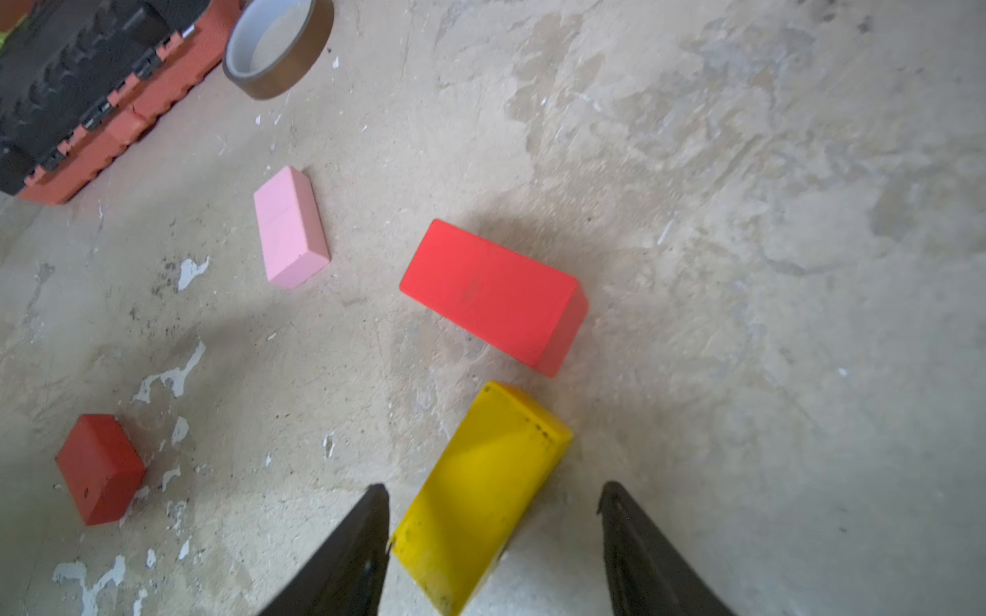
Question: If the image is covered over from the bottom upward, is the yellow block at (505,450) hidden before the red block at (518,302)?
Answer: yes

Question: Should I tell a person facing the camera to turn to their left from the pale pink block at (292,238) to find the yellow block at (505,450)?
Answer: yes

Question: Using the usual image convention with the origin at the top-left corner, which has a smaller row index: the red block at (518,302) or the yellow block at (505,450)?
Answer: the red block

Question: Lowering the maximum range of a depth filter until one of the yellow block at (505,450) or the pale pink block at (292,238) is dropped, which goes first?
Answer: the pale pink block

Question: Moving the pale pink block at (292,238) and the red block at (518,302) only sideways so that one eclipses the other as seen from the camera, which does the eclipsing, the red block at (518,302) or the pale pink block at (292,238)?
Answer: the red block

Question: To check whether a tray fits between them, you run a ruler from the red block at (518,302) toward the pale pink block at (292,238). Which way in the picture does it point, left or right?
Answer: left

